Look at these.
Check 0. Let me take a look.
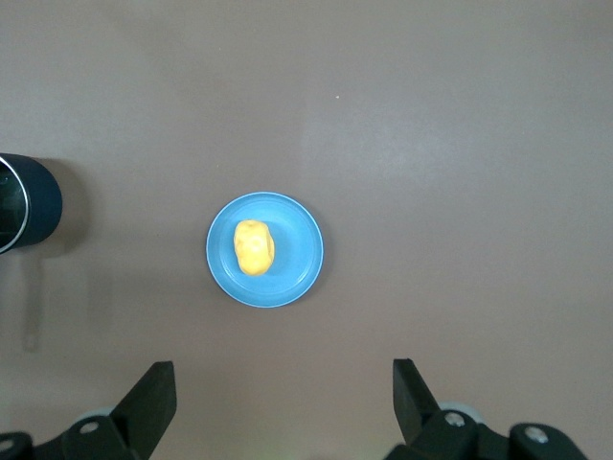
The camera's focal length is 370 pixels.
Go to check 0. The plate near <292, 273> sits 64.6 centimetres from the camera.
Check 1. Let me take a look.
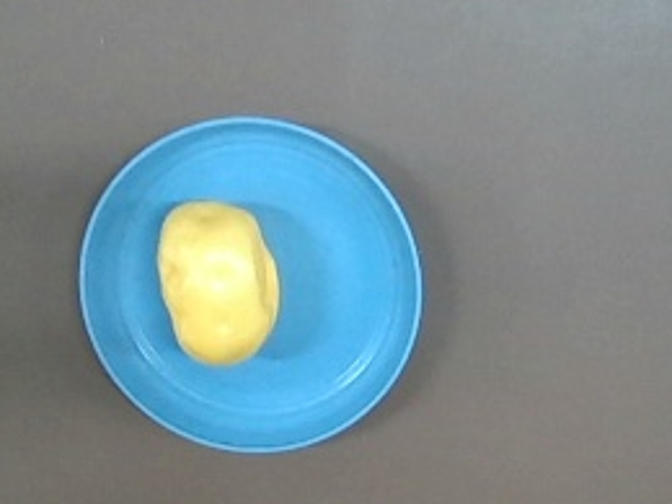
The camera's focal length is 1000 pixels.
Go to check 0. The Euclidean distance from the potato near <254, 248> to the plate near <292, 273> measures 9.3 centimetres.
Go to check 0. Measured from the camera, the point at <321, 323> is 66.6 centimetres away.
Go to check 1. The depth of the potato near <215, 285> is 54.4 centimetres.
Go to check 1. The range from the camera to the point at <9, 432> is 64.0 centimetres.
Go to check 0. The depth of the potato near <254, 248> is 58.9 centimetres.
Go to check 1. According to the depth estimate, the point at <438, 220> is 58.8 centimetres from the camera.
